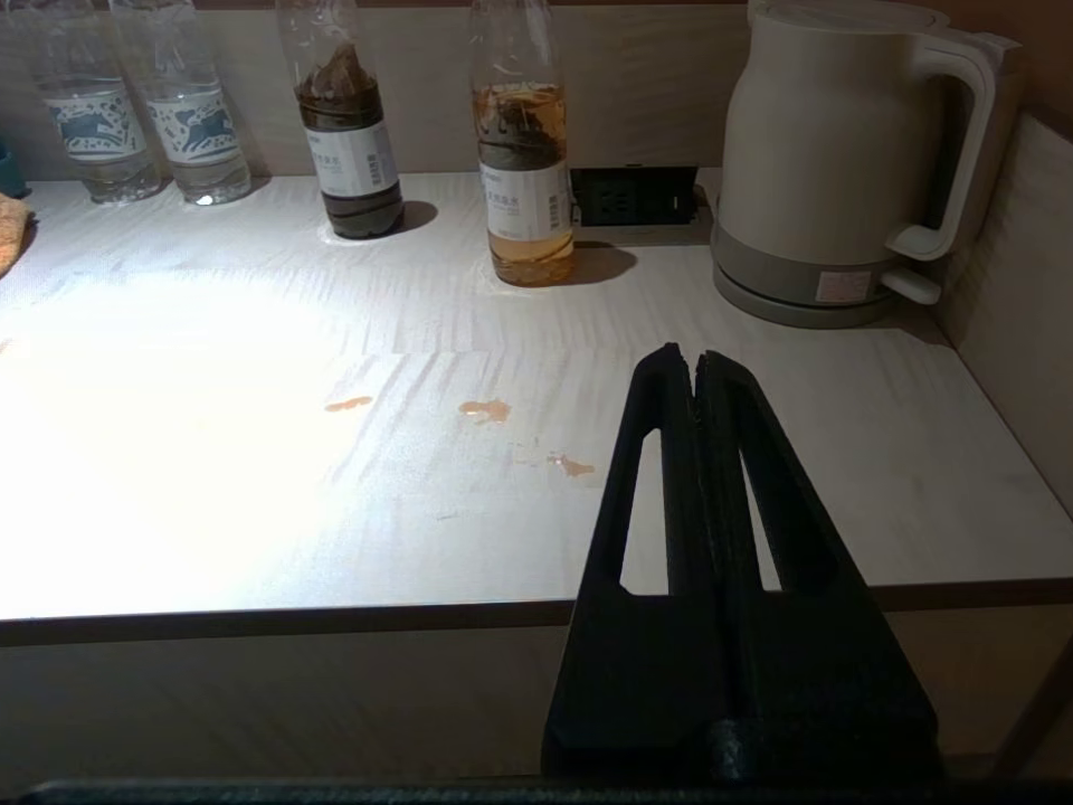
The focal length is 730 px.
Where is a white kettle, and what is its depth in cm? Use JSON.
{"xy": [834, 110], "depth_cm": 41.1}
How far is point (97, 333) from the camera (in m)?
0.488
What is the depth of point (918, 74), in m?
0.398
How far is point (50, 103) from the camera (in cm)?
60.9
